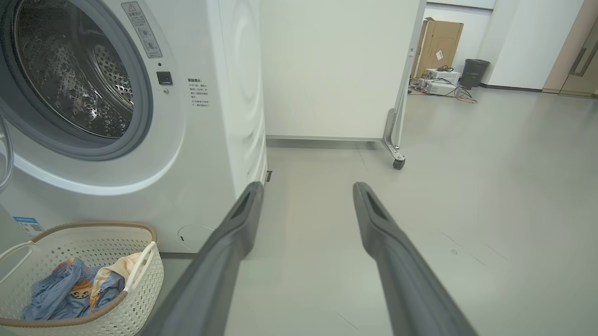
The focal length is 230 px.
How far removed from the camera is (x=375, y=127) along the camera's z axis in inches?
42.38

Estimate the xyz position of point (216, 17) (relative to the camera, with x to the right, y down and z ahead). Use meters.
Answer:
(-0.122, -0.248, 0.331)

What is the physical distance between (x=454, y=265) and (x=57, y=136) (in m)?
0.966

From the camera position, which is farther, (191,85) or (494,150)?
(494,150)

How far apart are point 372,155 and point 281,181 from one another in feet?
1.628

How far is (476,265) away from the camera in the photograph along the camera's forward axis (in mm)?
607

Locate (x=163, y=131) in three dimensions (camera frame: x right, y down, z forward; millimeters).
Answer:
(-252, -100, 421)

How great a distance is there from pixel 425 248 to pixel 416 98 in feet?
6.203

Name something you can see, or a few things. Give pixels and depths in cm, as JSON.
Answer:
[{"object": "cardboard box", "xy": [439, 42], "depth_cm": 250.0}, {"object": "basket", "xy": [140, 289], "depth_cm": 42.4}]

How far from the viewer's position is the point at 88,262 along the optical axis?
53.7cm

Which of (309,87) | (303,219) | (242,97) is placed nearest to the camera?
(242,97)

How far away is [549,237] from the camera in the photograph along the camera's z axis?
0.688 meters

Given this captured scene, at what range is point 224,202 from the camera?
49.1 centimetres

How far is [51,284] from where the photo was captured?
45.9cm

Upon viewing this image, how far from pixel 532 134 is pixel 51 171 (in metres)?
2.278

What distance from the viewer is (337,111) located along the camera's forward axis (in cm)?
102.7

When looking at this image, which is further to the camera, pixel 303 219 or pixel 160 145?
pixel 303 219

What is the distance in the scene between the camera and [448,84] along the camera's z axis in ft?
7.469
